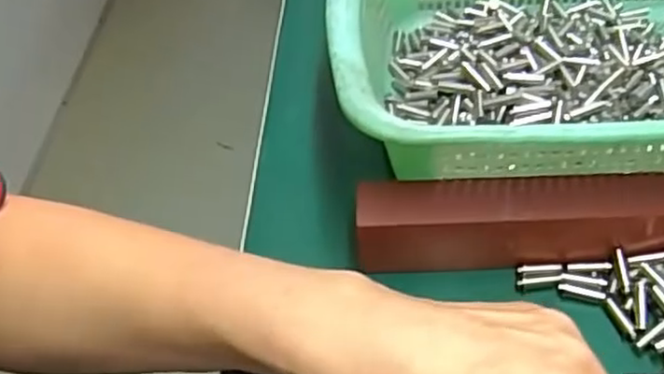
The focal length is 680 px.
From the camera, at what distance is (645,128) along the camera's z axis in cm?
26.5

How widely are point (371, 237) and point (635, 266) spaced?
12.5cm

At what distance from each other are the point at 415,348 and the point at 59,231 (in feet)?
0.552

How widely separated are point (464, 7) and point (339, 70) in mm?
180

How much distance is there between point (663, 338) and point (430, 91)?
17.8 centimetres

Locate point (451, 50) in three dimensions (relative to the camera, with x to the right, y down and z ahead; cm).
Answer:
(7.1, -8.1, 39.6)

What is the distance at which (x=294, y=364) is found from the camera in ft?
0.787

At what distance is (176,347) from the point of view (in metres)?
0.277

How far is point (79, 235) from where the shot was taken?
1.005 ft

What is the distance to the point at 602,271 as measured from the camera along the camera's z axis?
12.14 inches

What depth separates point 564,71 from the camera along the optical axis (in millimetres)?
354

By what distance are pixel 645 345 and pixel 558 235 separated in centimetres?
6.5

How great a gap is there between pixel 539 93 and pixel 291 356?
0.194 m

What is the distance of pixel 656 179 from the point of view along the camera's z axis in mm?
301

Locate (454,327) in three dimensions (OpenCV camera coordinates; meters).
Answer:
(0.043, 0.049, 0.234)

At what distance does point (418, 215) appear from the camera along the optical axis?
0.301m

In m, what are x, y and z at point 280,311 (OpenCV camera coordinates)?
(-0.017, 0.044, 0.247)

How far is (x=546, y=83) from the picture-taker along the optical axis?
35.0 centimetres
